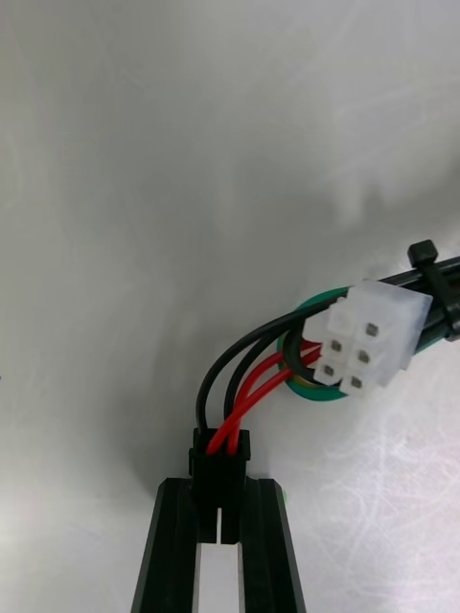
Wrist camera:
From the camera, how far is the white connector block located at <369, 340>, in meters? 0.067 m
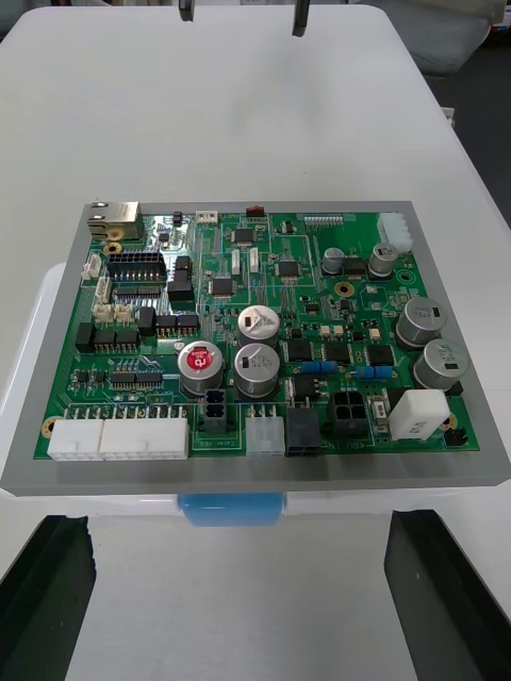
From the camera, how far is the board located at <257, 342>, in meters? 0.171 m
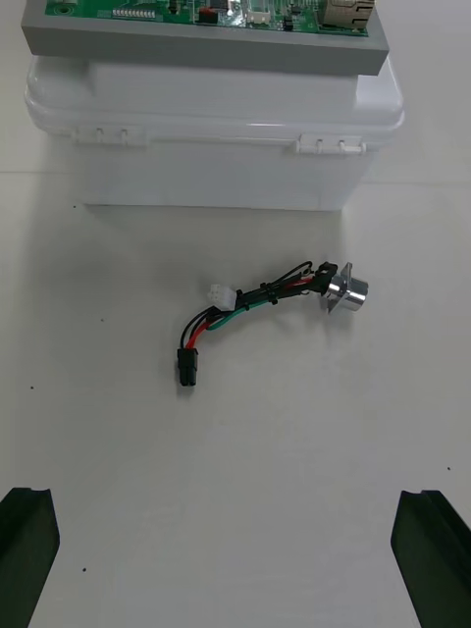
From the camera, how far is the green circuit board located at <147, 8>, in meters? 0.203 m
